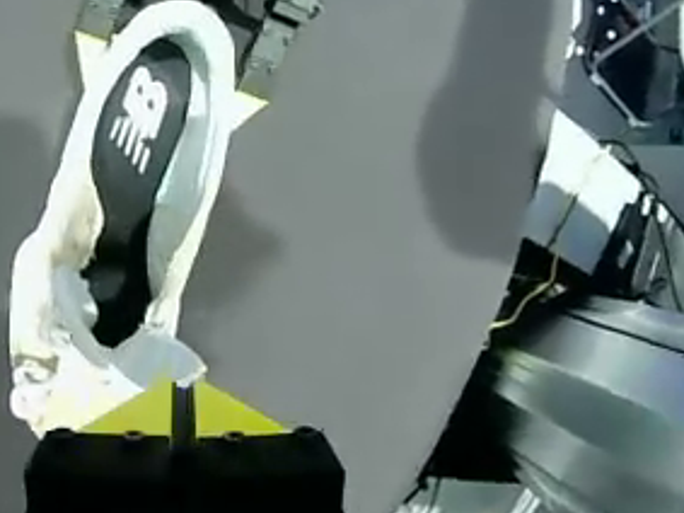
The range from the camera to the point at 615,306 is 740 mm.
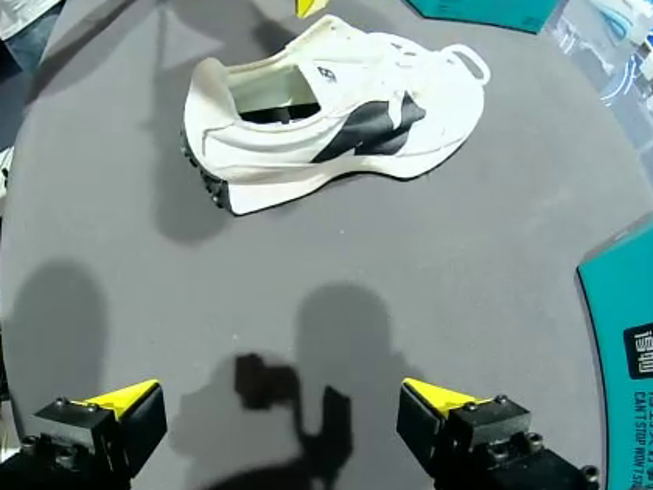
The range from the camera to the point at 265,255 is 260 mm.
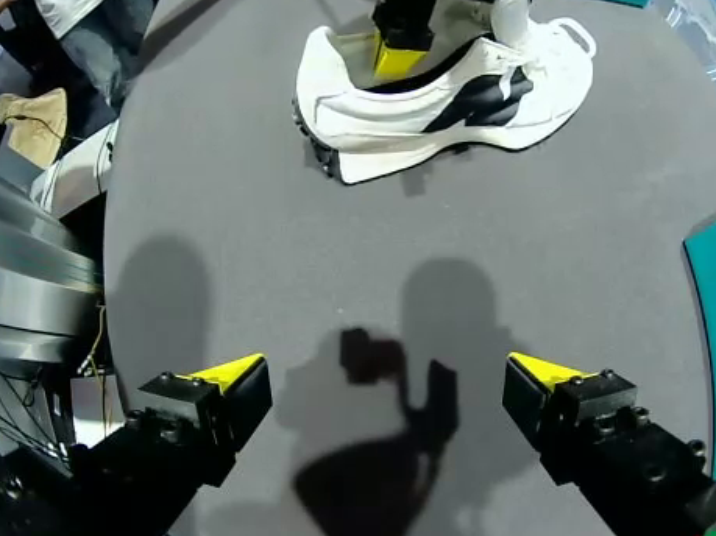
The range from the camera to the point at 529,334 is 231 mm.
